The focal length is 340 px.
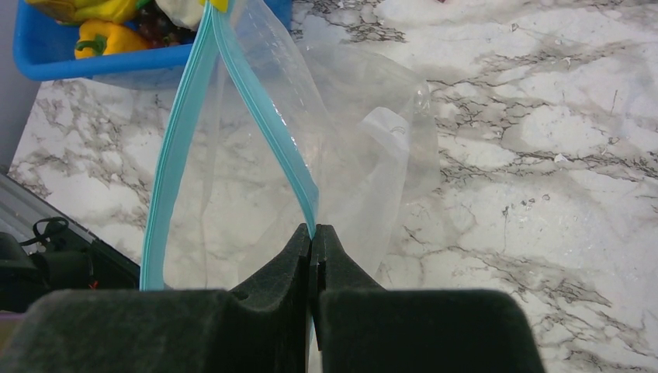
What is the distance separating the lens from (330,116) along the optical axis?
37.2cm

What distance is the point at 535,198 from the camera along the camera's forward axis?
0.999ft

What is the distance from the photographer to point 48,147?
528mm

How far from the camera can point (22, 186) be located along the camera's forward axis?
54.3 cm

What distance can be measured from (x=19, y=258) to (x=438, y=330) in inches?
19.86

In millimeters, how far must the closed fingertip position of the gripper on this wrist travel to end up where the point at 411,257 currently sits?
212

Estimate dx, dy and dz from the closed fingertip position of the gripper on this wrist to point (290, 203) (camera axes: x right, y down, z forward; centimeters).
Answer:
(-4.0, -0.2, 23.5)

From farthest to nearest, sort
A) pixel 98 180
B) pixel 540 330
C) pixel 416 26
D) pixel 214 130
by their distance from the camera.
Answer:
pixel 98 180 → pixel 214 130 → pixel 416 26 → pixel 540 330

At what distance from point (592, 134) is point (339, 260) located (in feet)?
1.013

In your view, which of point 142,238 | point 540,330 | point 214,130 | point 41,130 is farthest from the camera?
point 41,130

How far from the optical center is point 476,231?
0.319 metres

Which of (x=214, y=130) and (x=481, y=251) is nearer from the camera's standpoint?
(x=481, y=251)

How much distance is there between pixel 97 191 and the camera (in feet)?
1.591

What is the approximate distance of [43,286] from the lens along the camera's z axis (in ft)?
1.309

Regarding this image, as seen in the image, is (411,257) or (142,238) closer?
(411,257)

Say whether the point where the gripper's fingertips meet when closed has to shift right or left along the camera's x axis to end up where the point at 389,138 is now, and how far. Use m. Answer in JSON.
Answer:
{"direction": "right", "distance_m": 0.066}

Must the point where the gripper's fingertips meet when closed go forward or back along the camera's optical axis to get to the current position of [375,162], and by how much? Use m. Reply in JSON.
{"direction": "forward", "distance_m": 0.201}

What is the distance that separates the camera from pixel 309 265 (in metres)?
0.100

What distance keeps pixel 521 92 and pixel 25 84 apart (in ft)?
2.424

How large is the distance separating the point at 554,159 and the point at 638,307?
13.7 centimetres

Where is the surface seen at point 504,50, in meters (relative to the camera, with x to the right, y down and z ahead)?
(0.168, -0.133, 0.323)

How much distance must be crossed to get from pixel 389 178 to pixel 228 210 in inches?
7.87

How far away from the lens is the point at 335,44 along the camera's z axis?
381 mm

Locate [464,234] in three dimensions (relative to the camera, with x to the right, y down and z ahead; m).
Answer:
(0.127, 0.044, 0.322)

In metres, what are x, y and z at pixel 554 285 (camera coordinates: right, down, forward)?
(0.197, 0.085, 0.294)

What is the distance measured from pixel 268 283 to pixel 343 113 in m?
0.308
